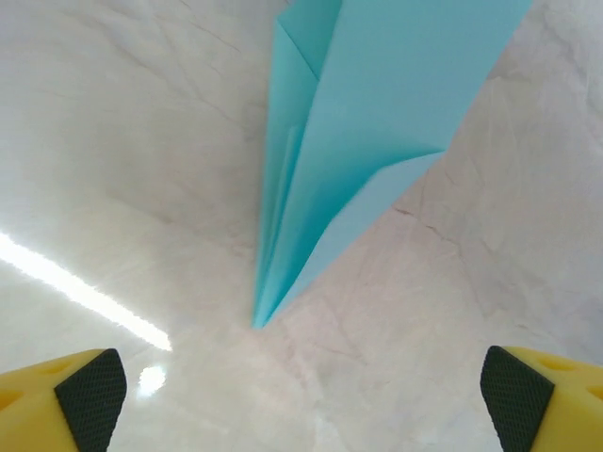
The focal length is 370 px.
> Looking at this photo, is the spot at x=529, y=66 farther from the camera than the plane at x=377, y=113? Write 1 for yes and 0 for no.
1
